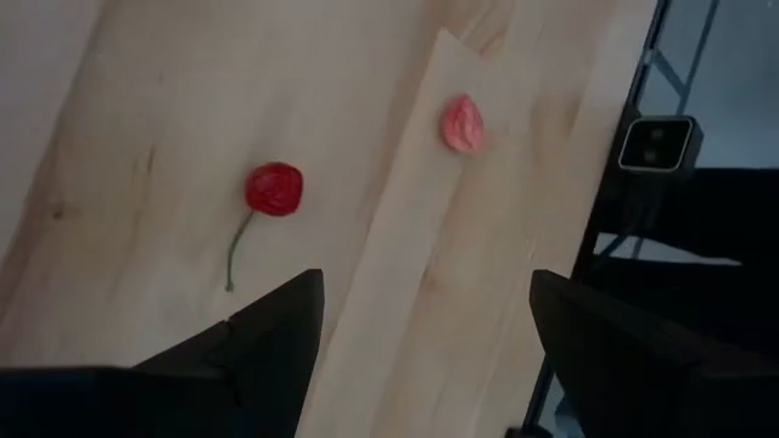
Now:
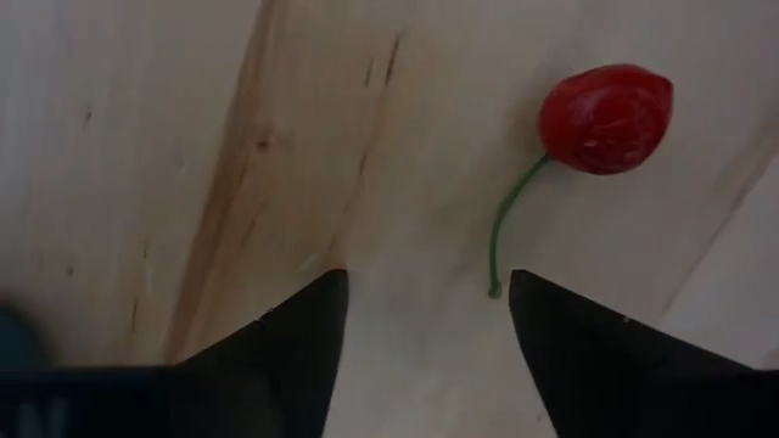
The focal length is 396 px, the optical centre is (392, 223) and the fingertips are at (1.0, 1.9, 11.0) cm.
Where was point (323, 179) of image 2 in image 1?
[106, 232]
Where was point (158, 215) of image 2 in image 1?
out of view
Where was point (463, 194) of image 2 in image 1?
[206, 233]
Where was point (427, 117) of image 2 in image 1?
[178, 190]
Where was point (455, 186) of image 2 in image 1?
[201, 229]
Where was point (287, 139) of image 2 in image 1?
[78, 208]
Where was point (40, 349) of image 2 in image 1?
out of view
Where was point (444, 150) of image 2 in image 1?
[192, 209]
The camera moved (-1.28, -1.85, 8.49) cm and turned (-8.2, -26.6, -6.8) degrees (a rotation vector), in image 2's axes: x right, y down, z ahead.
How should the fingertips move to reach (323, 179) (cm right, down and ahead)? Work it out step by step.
Match in image 1: (106, 232)
Lens distortion: small
Corrected for the turn = (106, 232) rotated by (8.2, 26.6, 6.8) degrees = (330, 159)
Parallax in y = 159 − 179 = -20 px
Pixels from centre = 159 − 223 = -64 px
Depth = (focal length × move down − pixels from centre × move ahead) ÷ parallax = (396 × (-1.85) − (-64) × 8.49) ÷ (-20) = (-732.6 − (-543.36)) ÷ (-20) = -189.24 ÷ (-20) = 9.5 cm
Right of the camera = (x − centre x) × depth ÷ focal length = (323 − 392) × 9.5 ÷ 396 = -1.7 cm
Down from the camera = (y − centre y) × depth ÷ focal length = (179 − 223) × 9.5 ÷ 396 = -1.1 cm
From the fingertips = (right, down, depth) − fingertips = (-1.7, -1.1, 9.5) − (1.0, 1.9, 11.0) = (-2.7, -3.0, -1.5) cm
Is that point where the fingertips would close? no
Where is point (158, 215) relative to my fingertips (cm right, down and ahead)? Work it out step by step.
Match in image 1: out of view, so can't triangulate
Depth by eye ≈ 9.6 cm
Right of the camera = (x − centre x) × depth ÷ focal length = (158 − 392) × 9.6 ÷ 396 = -5.7 cm
Down from the camera = (y − centre y) × depth ÷ focal length = (215 − 223) × 9.6 ÷ 396 = -0.2 cm
From the fingertips = (right, down, depth) − fingertips = (-5.7, -0.2, 9.6) − (1.0, 1.9, 11.0) = (-6.7, -2.1, -1.4) cm
Is that point where the fingertips would close? no
